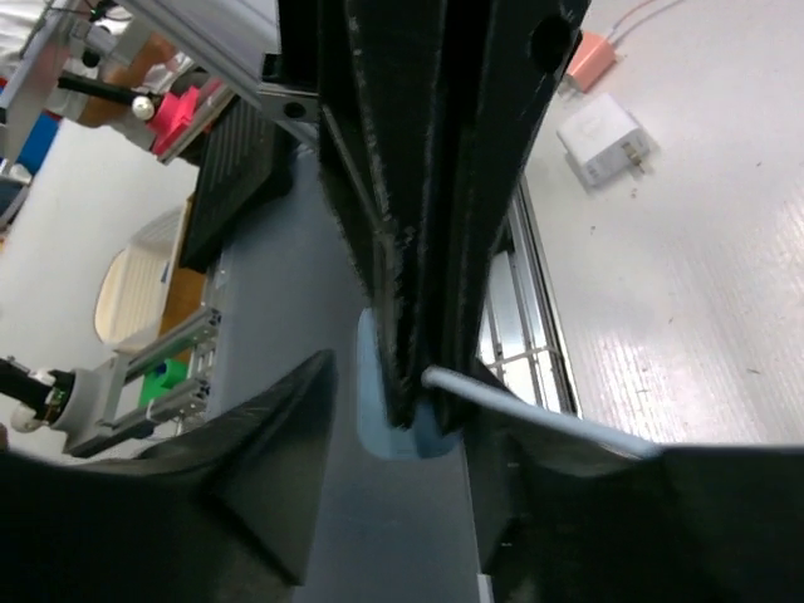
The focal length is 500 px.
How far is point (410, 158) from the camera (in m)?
0.092
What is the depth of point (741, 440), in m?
0.287
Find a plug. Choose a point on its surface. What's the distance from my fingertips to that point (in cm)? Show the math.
Where the fingertips would meet: pixel (394, 360), depth ≈ 14.9 cm
Plug: pixel (604, 141), depth ≈ 39.7 cm
Forward = object depth - fingertip depth = 39.7 - 14.9 = 24.8 cm
Right of the fingertips ≈ 16.1 cm
Down from the fingertips ≈ -14.6 cm
Total distance = √(forward² + right² + down²) = √(24.8² + 16.1² + (-14.6)²) = 33.0 cm
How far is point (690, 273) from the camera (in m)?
0.343
